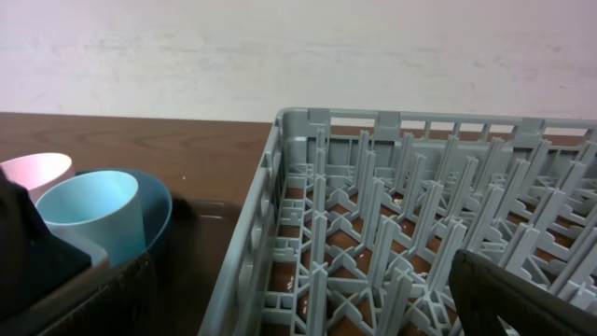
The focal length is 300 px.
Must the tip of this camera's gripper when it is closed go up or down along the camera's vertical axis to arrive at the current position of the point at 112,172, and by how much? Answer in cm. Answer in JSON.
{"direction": "up", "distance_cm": 3.0}

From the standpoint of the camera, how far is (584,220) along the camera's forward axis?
0.355 m

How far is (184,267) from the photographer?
0.987 feet

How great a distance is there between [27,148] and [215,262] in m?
0.445

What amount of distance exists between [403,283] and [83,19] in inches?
26.32

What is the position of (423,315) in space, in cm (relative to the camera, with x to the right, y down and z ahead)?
(10.1, 11.7, 23.7)

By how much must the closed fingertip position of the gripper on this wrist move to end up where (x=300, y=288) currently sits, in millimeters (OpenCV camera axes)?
(5, 72, 169)

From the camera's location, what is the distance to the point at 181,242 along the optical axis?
33.1 centimetres

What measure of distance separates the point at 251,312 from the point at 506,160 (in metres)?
0.374

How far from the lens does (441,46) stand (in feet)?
1.695

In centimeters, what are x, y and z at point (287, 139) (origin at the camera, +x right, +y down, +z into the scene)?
(-1.1, -3.7, 41.0)

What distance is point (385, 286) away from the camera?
0.871 feet

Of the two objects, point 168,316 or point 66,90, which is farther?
point 66,90

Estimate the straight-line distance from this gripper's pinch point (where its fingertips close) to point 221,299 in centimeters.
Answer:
8.7

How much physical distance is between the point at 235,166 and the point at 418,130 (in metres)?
0.368

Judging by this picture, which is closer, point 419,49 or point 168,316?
point 168,316

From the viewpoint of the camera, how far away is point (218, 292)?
16.5 centimetres

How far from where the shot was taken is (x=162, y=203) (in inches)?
12.77

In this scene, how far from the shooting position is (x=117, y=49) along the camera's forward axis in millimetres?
567

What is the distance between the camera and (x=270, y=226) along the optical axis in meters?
0.291

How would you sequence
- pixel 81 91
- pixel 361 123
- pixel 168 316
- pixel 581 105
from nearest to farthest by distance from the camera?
pixel 168 316
pixel 361 123
pixel 581 105
pixel 81 91

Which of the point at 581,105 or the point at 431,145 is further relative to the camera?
the point at 581,105

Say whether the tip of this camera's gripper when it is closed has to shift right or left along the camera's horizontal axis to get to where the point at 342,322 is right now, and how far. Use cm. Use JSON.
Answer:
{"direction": "right", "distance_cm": 3.8}

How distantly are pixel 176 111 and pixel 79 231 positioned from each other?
1.425 ft

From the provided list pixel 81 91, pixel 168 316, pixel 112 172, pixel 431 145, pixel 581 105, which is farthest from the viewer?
pixel 81 91

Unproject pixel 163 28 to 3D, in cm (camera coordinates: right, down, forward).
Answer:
(-23.7, -24.8, 54.1)

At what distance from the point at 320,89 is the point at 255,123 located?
14.7 cm
